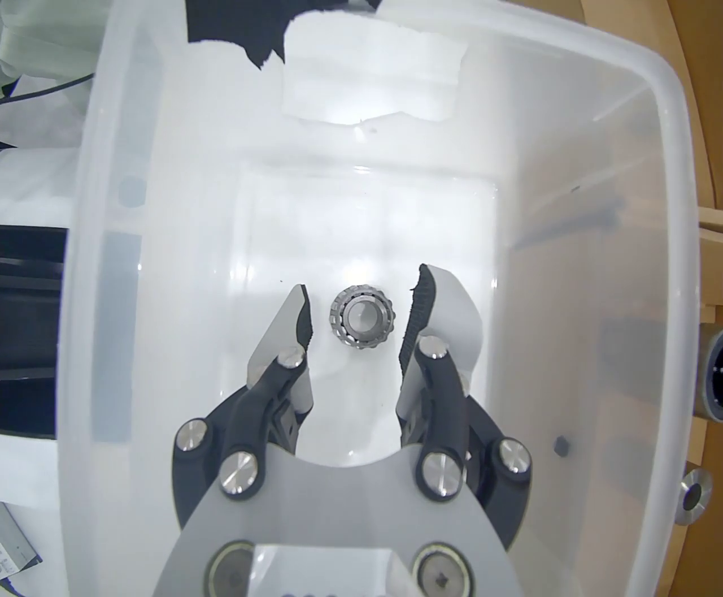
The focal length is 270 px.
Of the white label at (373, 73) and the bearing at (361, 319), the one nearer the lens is the white label.
